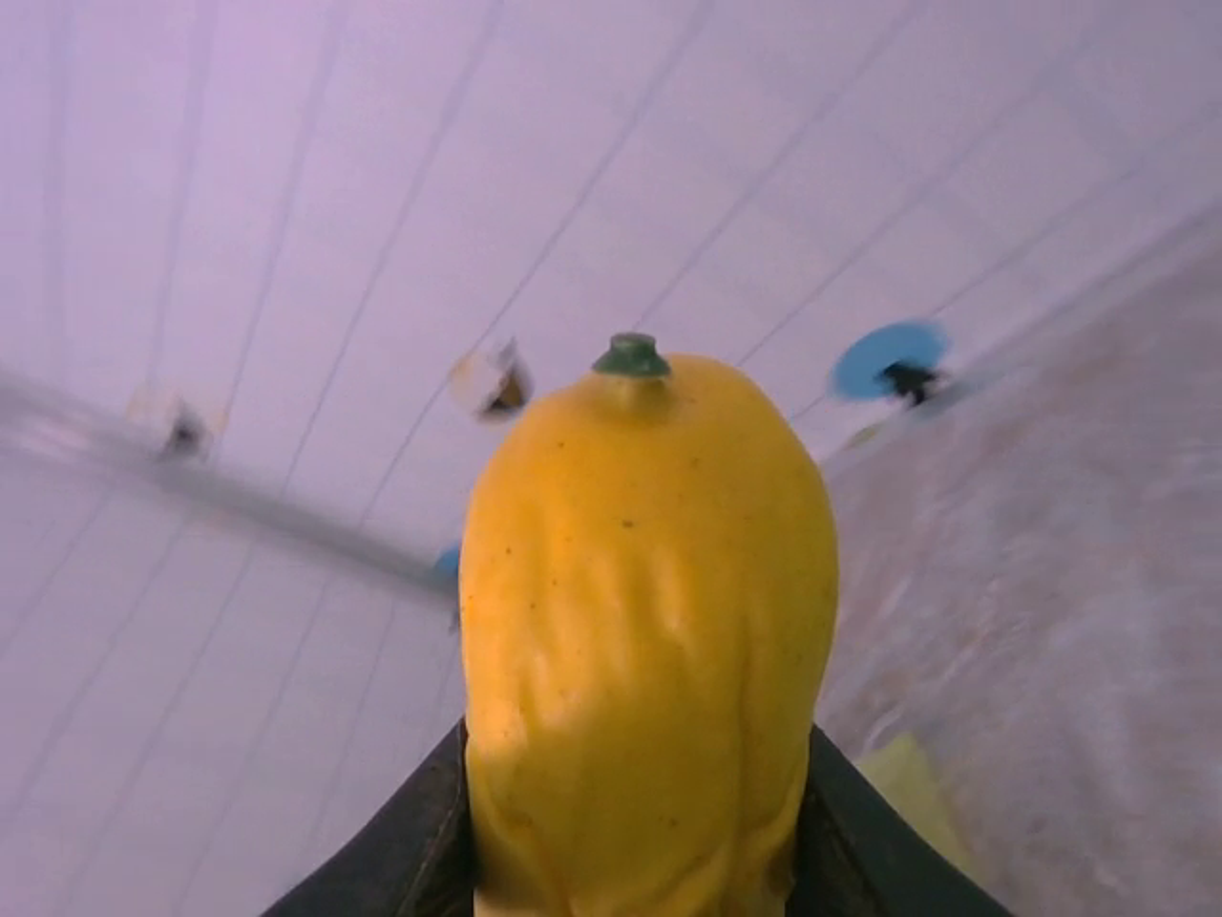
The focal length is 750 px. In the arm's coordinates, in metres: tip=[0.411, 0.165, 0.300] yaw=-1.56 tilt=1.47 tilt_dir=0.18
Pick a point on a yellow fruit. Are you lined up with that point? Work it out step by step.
Yellow fruit: pixel (646, 574)
Going straight down, the gripper lands: right of the image
Offset right in the image ≈ 0.036 m, ignoring height (the point only appears left of the landing spot because of the viewpoint)
Offset up in the image ≈ -0.012 m
Image right, in the arm's axes = (cos(yaw), sin(yaw)) = (cos(-1.56), sin(-1.56)) = (0.011, -1.000)
Image up, in the arm's axes = (-sin(yaw), cos(yaw)) = (1.000, 0.011)
Move = offset right * image right + offset up * image up = 0.036 * (0.011, -1.000) + (-0.012) * (1.000, 0.011) = (-0.012, -0.036) m
Target = tip + move = (0.411, 0.165) + (-0.012, -0.036) = (0.399, 0.129) m
Length of the move = sqrt((-0.012)^2 + (-0.036)^2) = 0.038 m
Lined up (within 0.02 m)? 0.038 >= 0.02, so no
